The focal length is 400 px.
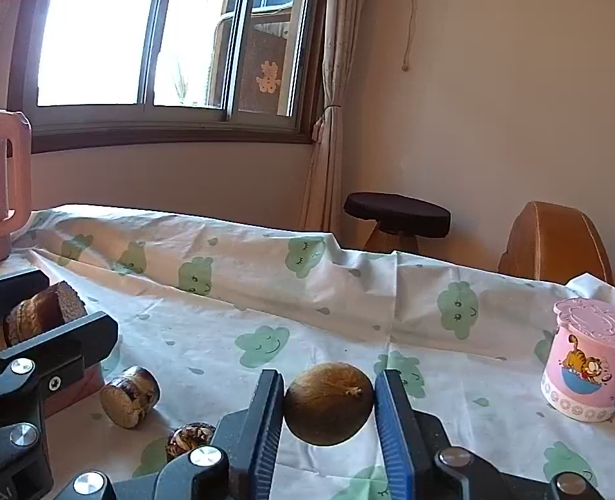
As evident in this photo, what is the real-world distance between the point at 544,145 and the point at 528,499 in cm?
243.8

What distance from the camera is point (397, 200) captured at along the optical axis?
7.323ft

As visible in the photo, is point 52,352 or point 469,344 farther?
point 469,344

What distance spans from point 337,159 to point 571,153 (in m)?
1.447

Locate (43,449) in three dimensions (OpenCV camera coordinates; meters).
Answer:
(-0.063, 0.045, 0.069)

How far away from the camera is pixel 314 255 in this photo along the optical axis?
1.427ft

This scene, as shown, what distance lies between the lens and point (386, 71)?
239.2 centimetres

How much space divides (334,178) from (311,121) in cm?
39.0

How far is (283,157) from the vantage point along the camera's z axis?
2217mm

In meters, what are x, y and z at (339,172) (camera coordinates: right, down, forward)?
(0.201, -0.489, 2.442)

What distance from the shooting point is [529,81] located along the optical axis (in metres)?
1.935

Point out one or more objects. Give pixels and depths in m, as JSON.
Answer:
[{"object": "pink lidded cup", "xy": [601, 359], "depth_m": 0.240}, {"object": "round brown kiwi-like fruit", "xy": [329, 411], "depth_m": 0.108}]

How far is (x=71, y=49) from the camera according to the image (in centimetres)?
110.9

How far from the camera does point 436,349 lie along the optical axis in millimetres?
360

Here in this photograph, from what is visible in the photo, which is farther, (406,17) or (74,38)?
(406,17)

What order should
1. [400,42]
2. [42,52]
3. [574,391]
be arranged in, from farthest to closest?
[400,42] > [42,52] > [574,391]

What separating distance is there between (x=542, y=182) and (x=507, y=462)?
2.264m

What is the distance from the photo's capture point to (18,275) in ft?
0.432
